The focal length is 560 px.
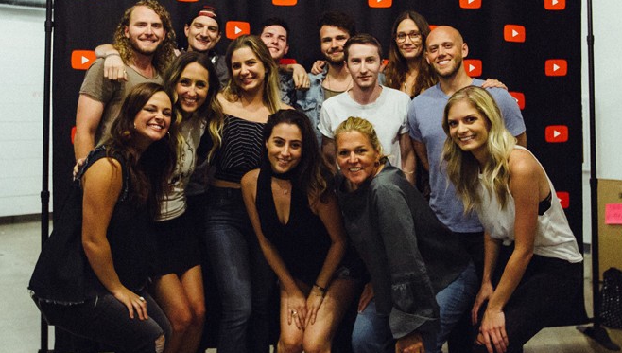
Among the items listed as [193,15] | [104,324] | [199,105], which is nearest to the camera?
[104,324]

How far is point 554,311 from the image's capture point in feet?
6.54

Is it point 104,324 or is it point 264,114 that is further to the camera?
point 264,114

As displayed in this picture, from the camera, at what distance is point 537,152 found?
10.1 ft

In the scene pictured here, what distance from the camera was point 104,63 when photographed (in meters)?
2.26

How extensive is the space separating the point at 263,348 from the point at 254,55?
120 cm

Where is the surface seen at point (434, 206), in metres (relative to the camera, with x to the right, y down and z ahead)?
(0.53, 0.13, 2.40)

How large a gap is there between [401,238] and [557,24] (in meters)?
1.87

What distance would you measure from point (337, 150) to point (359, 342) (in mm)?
708

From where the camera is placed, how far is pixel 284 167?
209 cm

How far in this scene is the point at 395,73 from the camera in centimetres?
269

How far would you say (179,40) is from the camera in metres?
2.84

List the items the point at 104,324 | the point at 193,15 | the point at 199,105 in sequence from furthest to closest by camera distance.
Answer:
the point at 193,15, the point at 199,105, the point at 104,324

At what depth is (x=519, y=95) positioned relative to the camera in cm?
305

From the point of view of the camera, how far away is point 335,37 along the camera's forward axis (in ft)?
8.77

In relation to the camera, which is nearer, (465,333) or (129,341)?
(129,341)

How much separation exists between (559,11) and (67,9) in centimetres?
256

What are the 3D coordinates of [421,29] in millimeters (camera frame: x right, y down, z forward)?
(517, -687, 2641)

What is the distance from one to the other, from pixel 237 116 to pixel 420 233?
2.87 feet

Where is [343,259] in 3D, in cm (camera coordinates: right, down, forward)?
(13, 33, 222)

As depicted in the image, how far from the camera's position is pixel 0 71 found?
6.18 metres

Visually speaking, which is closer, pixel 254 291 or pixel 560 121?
pixel 254 291

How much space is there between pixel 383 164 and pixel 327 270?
467 mm
